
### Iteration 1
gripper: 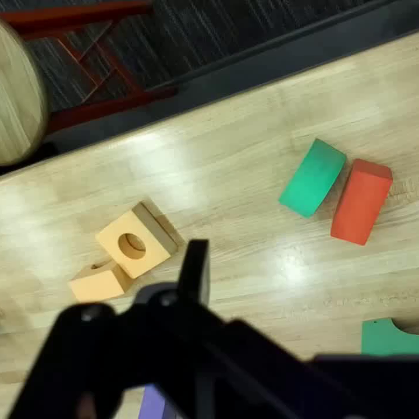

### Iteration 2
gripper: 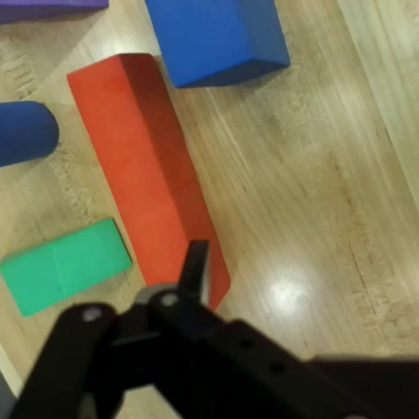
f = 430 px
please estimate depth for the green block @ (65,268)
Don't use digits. Twenty-seven centimetres
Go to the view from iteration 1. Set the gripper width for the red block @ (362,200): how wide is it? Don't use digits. Four centimetres
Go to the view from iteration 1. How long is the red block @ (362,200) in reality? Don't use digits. Eight centimetres
